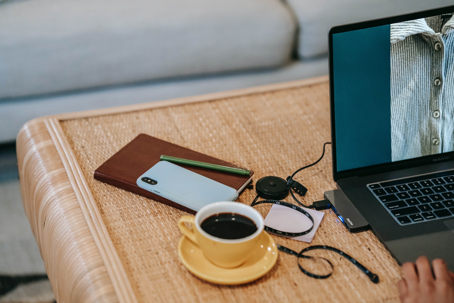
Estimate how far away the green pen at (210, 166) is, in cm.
159.4
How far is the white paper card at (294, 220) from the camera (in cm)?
150.9
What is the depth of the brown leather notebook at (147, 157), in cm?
159.2
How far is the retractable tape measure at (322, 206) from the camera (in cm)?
155.7
